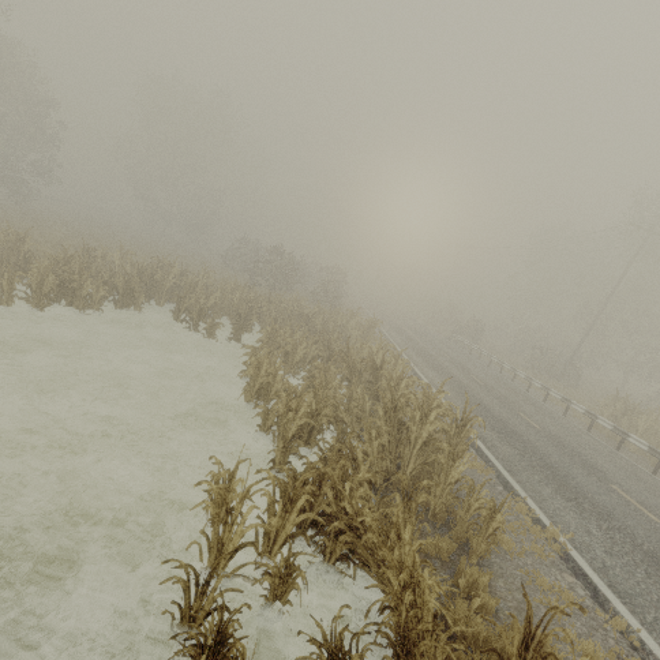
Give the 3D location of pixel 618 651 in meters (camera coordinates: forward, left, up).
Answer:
(5.78, -3.87, -4.35)

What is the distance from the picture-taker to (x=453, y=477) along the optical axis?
768 cm

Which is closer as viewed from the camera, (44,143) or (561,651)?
(561,651)

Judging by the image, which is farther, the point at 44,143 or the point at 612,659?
the point at 44,143

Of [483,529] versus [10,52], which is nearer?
[483,529]

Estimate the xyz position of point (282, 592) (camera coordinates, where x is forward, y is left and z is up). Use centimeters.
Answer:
(497, 58, -318)

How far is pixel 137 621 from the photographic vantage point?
4714mm

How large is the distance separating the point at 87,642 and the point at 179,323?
13713 mm

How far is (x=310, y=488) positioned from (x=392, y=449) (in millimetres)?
3252

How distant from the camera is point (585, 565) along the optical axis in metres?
7.64

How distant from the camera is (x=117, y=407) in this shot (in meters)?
9.74

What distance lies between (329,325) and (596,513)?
43.2 feet

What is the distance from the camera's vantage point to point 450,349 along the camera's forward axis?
32769mm

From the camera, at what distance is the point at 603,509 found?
10.3 metres

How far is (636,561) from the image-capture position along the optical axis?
8274 millimetres

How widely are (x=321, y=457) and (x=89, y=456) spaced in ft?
14.0

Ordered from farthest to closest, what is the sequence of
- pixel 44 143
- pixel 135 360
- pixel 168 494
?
pixel 44 143 > pixel 135 360 > pixel 168 494

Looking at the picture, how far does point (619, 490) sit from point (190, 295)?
1556 centimetres

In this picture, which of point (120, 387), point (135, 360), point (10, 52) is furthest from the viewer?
point (10, 52)

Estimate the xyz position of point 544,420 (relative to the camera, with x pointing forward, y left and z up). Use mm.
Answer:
(18228, -8712, -3798)

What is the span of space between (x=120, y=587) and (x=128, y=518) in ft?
4.43

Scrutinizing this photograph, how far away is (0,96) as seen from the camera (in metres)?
33.2
